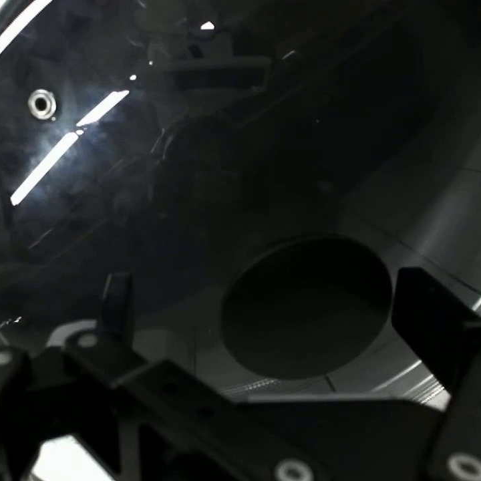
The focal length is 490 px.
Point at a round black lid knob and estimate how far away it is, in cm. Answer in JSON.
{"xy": [306, 306], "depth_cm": 15.8}
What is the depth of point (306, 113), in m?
0.25
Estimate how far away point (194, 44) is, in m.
0.23
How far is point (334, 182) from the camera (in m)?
0.26
